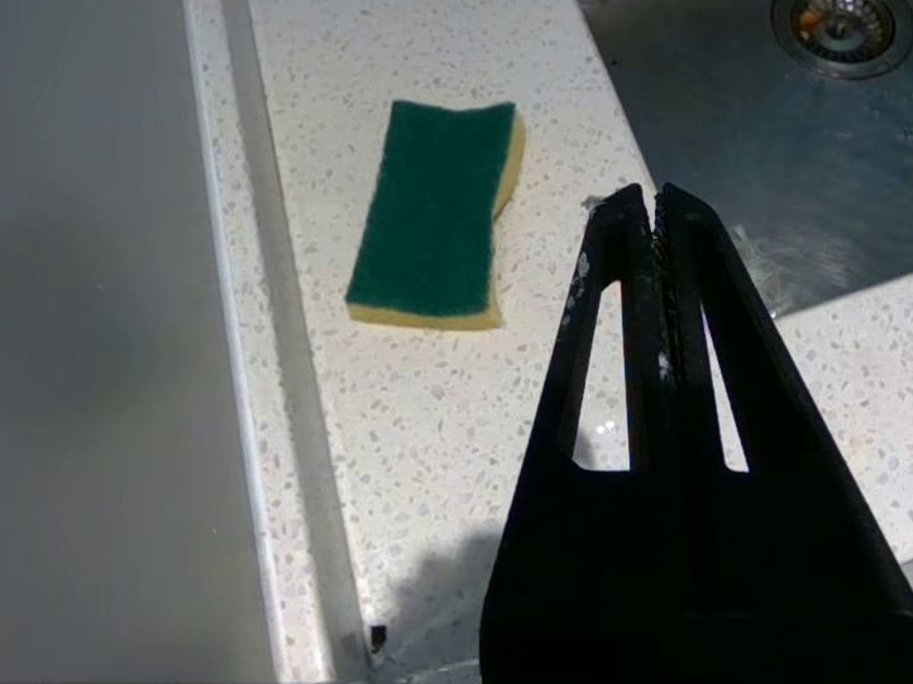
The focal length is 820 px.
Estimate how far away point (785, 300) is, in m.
0.56
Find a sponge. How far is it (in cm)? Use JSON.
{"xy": [435, 218], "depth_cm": 36.6}
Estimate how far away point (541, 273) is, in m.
0.35
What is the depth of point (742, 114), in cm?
63.5
